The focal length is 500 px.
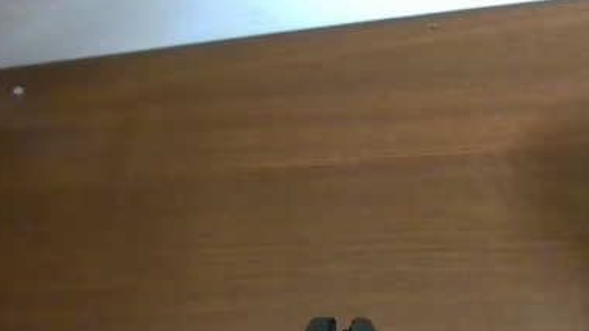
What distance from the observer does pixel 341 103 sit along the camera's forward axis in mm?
483

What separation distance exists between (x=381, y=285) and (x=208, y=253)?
16.3cm

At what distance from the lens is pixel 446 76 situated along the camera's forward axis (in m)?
0.462

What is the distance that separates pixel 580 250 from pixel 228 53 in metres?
0.386

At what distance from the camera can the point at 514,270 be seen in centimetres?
39.5

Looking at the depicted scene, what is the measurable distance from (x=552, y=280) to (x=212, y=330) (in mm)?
293

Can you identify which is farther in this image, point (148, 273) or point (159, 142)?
point (159, 142)

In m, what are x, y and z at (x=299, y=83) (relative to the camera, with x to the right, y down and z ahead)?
(0.007, -0.082, 0.504)

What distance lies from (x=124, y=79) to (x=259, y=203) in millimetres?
219

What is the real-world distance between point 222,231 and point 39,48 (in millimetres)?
295

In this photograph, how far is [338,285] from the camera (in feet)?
1.419

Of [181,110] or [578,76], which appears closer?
[578,76]

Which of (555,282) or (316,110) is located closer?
(555,282)

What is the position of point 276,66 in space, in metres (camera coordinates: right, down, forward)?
(-0.017, -0.101, 0.516)

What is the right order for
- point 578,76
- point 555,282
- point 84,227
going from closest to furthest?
1. point 555,282
2. point 578,76
3. point 84,227

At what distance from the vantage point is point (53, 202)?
0.541m

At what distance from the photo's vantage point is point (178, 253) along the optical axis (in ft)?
1.590

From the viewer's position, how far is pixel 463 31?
1.544ft

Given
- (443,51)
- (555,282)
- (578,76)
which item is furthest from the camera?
(443,51)

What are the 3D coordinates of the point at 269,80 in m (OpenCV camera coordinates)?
(-0.024, -0.086, 0.514)

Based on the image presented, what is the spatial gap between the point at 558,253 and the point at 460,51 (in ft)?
0.674

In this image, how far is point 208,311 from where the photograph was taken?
459 mm

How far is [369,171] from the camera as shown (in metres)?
0.456
